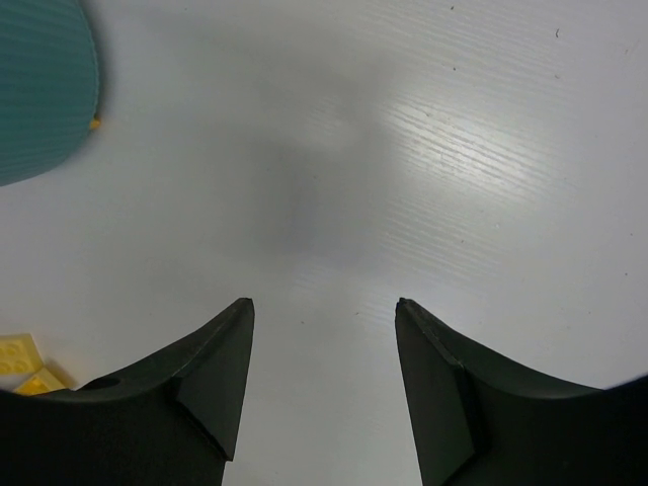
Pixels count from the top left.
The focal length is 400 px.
Prompt: I need the depth offset of point (296, 352) relative to point (602, 172), please. Roughly is fine.
Response: 6 cm

Prompt: I need the depth offset of point (105, 355) relative to point (253, 17), please. Roughly is fine.
Response: 9 cm

Prompt: I need the depth offset of point (376, 158) relative to point (26, 109), please. Roughly is fine.
Response: 7 cm

Prompt: Where along the depth axis is point (155, 88), counting from the camera? Roughly is fine.
Response: 25 cm

Prompt: distance point (105, 355) and point (253, 17)
Roughly is fine.
Response: 28 cm

Prompt: How far is point (26, 109) away from point (296, 352)? Roughly is fine.
Response: 22 cm

